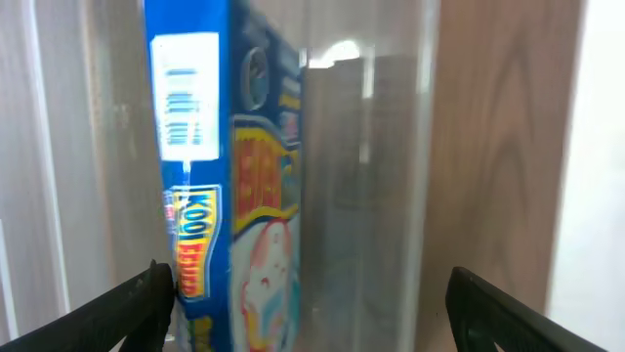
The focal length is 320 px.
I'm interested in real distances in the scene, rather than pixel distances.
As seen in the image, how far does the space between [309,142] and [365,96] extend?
54mm

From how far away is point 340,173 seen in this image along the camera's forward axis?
0.739 feet

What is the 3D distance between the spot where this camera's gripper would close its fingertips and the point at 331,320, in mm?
167

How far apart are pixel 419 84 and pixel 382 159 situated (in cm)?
6.6

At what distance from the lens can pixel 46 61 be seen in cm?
14.6

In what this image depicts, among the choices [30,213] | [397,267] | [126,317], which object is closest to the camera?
[126,317]

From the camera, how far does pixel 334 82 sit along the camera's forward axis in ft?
0.695

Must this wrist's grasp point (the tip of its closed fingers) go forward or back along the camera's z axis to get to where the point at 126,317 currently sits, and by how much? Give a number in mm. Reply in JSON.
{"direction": "back", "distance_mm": 22}

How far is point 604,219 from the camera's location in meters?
0.318

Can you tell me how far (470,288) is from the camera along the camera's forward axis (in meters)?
0.082

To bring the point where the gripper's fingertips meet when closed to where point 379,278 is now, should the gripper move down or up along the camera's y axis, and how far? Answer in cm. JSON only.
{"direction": "down", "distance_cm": 4.9}

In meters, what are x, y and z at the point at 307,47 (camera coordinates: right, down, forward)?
(-0.002, -0.080, 0.200)

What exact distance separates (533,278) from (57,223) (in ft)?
1.452

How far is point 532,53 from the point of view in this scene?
0.297 metres

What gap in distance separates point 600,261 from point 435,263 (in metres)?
0.193

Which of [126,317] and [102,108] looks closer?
[126,317]

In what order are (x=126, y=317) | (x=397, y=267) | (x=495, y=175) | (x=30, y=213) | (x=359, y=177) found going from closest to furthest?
(x=126, y=317) < (x=30, y=213) < (x=359, y=177) < (x=397, y=267) < (x=495, y=175)

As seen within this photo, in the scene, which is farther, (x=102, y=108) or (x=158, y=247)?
(x=158, y=247)

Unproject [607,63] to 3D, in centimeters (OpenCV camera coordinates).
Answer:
(29.0, -10.8, 30.6)

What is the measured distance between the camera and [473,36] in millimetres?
261

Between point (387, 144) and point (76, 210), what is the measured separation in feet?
0.652

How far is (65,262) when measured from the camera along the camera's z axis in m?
0.162

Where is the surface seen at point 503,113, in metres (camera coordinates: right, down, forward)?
(0.180, -0.056, 0.293)

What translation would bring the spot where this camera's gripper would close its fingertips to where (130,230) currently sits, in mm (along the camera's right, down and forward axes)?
(-98, -4, 78)

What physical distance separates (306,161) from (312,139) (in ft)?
0.051

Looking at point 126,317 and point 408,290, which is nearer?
point 126,317

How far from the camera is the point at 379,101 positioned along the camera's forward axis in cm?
23.0
